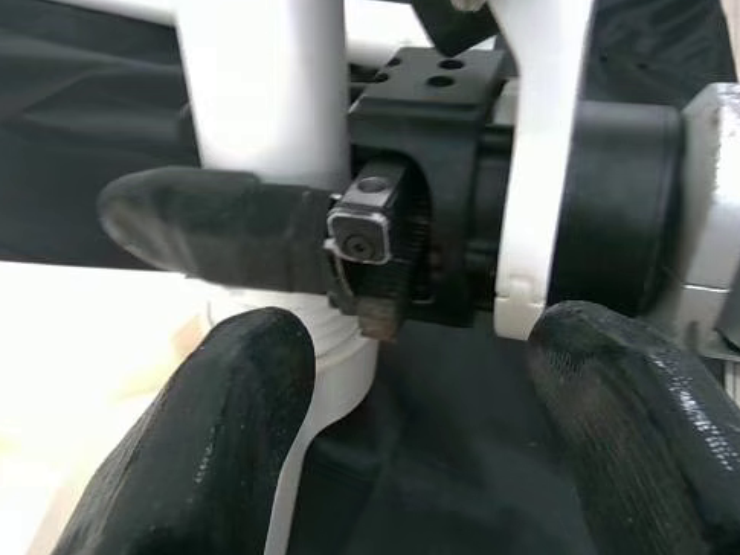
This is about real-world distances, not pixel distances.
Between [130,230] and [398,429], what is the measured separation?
4.26 inches

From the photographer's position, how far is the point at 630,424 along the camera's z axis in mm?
69

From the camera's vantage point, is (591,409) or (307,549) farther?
(307,549)

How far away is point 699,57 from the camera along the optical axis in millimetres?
390

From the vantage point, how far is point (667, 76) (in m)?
0.374

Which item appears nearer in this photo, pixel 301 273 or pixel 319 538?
pixel 301 273

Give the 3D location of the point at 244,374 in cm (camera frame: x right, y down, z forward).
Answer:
(-1.5, 1.2, 7.6)

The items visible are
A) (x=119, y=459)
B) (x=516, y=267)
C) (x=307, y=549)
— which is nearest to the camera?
(x=119, y=459)

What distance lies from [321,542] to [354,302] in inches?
3.61

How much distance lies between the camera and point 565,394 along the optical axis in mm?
89

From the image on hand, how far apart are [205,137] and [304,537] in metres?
0.116

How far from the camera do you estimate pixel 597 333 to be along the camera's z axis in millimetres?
84

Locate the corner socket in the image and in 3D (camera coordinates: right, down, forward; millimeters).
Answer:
(334,360), at (-10, 23, 170)

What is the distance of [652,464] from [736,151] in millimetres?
66

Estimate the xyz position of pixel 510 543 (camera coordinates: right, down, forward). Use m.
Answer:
(0.040, 0.076, 0.175)

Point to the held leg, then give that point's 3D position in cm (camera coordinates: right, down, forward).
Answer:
[257, 49], at (-2.2, -4.5, 12.2)

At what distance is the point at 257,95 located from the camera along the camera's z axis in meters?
0.126

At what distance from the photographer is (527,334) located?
4.74 inches

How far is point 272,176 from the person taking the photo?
0.132 meters
